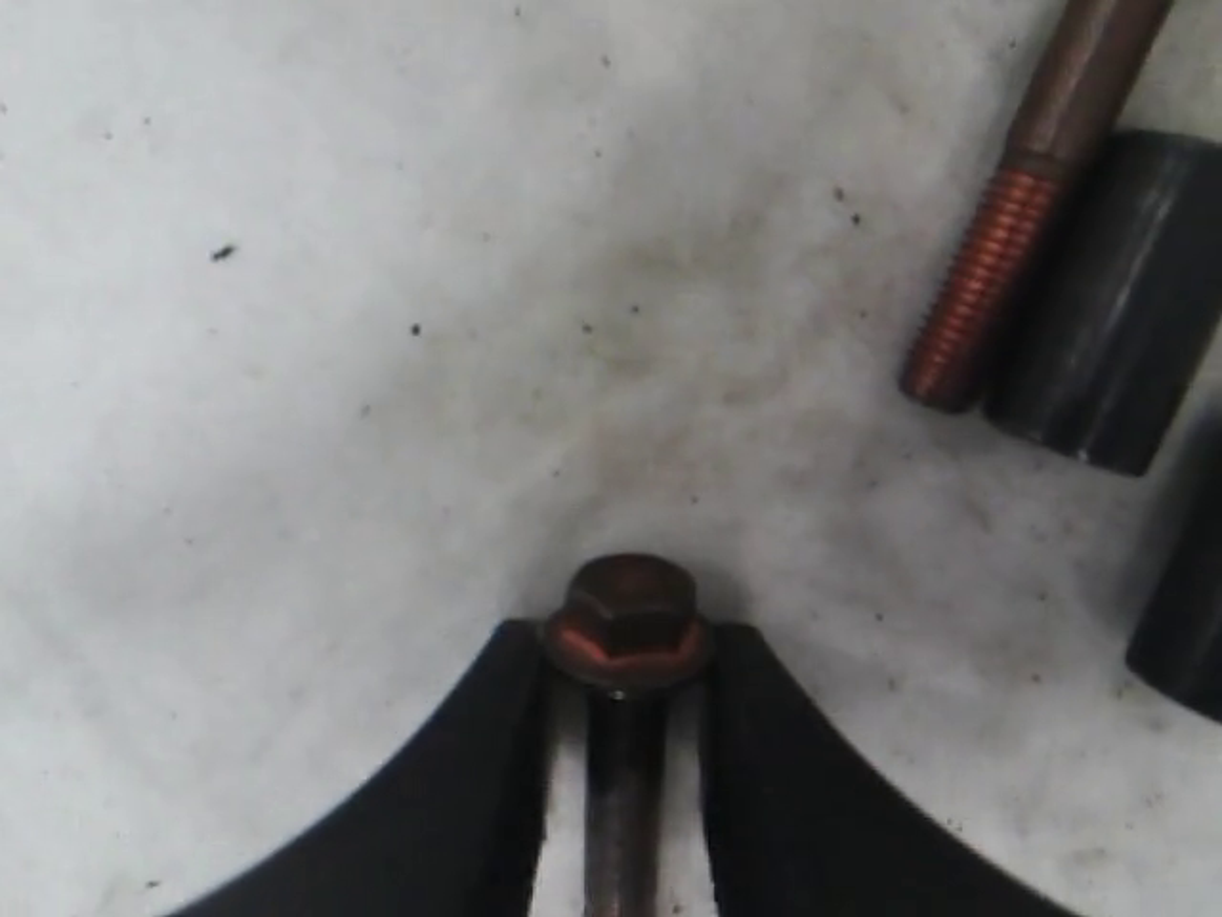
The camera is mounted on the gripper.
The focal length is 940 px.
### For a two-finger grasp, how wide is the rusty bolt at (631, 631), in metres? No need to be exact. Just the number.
0.02

